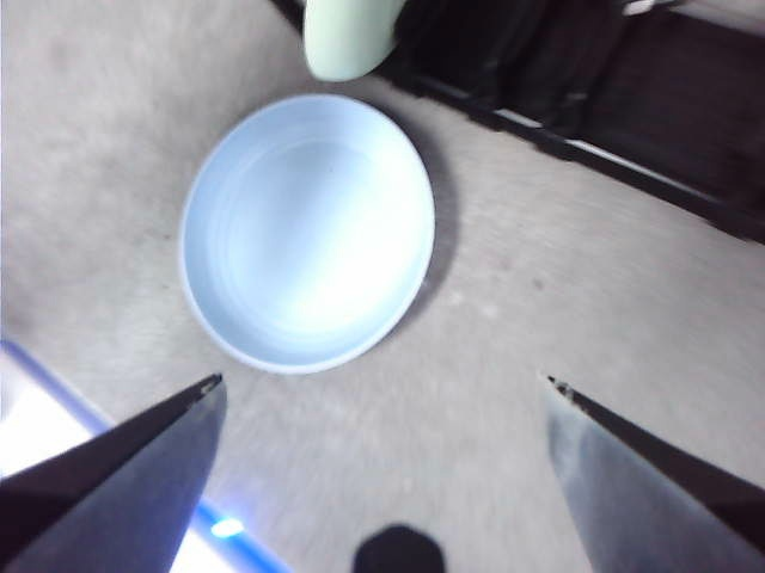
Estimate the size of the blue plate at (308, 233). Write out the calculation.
True size ≈ 20.3 cm
Opposite edges: (307, 94), (307, 373)
Size in the image = 373 - 94 = 279 px
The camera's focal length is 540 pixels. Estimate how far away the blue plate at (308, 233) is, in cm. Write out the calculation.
Depth = focal length × true size / size in the image = 540 × 20.3 / 279 = 39.3 cm
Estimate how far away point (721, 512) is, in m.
0.076
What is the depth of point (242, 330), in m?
0.414
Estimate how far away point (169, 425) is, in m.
0.100
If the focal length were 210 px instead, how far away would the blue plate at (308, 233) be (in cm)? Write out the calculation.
Depth = focal length × true size / size in the image = 210 × 20.3 / 279 = 15.3 cm
